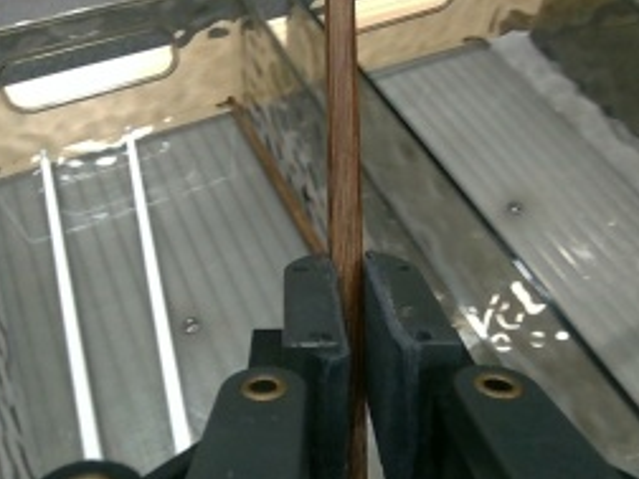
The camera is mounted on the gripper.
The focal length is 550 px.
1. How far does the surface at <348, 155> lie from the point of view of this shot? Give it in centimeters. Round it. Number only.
10
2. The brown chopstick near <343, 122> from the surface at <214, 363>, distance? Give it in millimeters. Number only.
162
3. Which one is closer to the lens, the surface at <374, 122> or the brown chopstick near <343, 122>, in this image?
brown chopstick near <343, 122>
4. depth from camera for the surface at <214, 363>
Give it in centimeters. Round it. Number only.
23
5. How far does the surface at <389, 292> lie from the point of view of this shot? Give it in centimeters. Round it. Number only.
9
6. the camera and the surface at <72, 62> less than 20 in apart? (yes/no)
Yes
